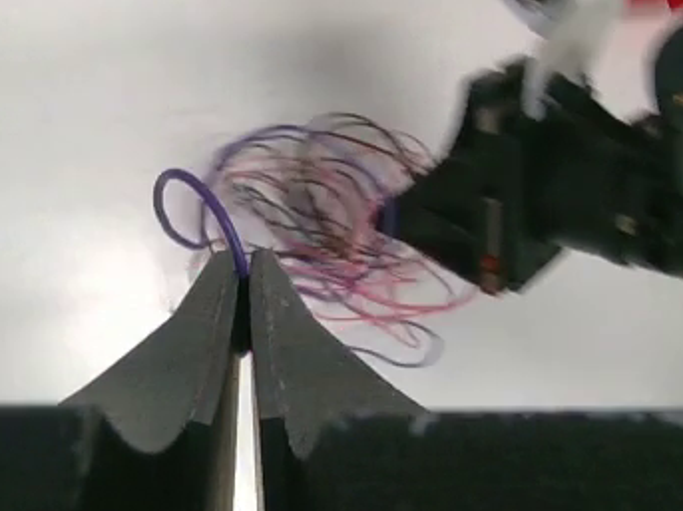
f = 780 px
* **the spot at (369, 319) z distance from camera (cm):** 47.2
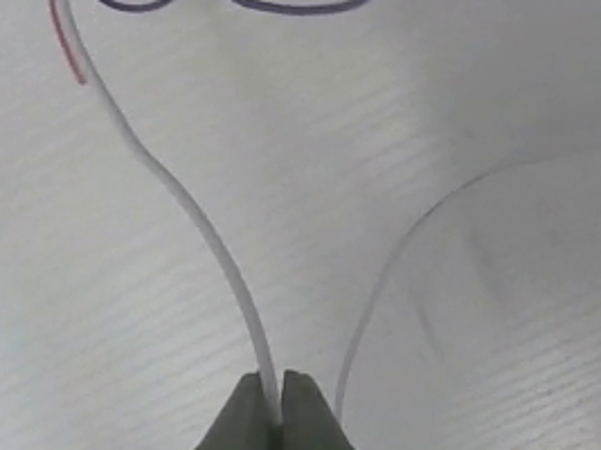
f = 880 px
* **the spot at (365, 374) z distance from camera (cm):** 24.9
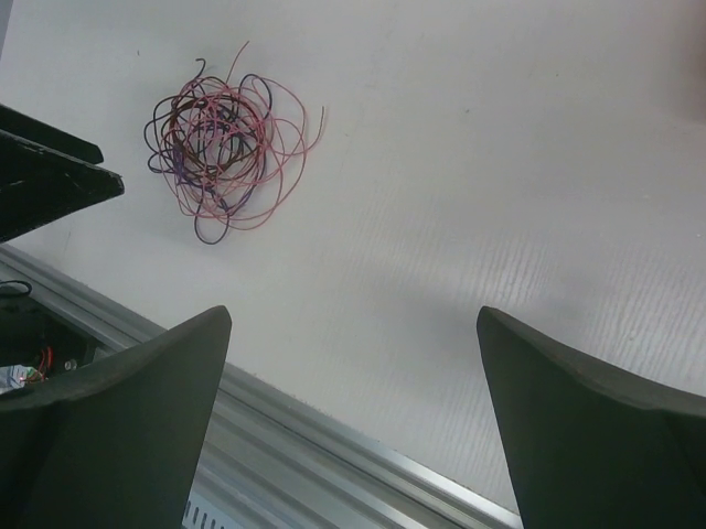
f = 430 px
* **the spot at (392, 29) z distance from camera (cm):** 34.6
